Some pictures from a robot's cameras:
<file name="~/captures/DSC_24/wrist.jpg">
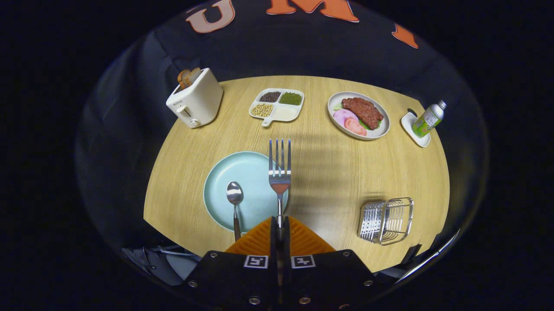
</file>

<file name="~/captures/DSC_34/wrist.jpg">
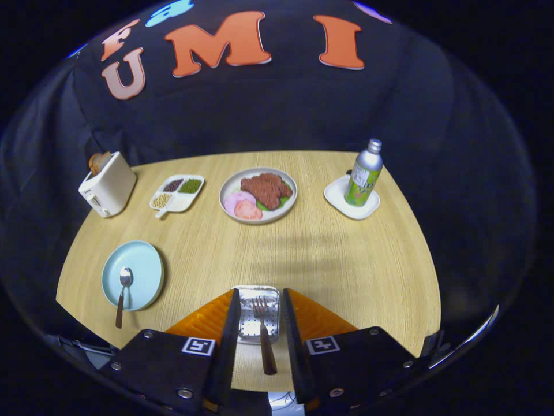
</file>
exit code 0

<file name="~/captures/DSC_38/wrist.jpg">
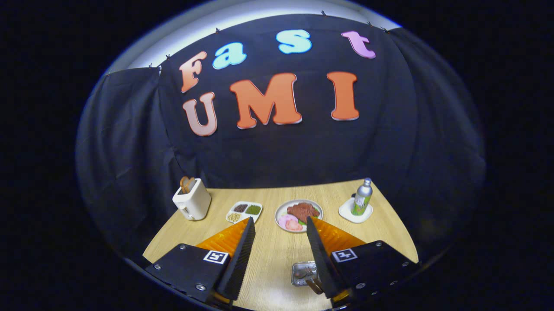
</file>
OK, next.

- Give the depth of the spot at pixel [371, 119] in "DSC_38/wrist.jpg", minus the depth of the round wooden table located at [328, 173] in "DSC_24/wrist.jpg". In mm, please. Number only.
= 279
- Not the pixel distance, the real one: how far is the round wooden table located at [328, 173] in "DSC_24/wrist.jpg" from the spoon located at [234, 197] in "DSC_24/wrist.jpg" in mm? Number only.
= 233
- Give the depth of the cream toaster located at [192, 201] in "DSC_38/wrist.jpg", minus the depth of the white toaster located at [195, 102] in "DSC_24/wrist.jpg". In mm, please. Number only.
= 213
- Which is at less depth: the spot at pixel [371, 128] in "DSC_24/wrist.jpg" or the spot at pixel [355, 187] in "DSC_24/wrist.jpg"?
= spot at pixel [355, 187] in "DSC_24/wrist.jpg"
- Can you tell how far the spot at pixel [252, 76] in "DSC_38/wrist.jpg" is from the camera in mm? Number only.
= 603
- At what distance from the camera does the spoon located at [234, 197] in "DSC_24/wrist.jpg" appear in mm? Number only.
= 315
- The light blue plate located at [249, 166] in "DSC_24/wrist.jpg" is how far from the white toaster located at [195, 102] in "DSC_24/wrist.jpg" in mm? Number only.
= 286
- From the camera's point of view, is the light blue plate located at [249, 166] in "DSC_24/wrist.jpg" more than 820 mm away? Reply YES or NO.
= NO
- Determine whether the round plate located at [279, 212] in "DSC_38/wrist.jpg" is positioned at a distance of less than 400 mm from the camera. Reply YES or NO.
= NO
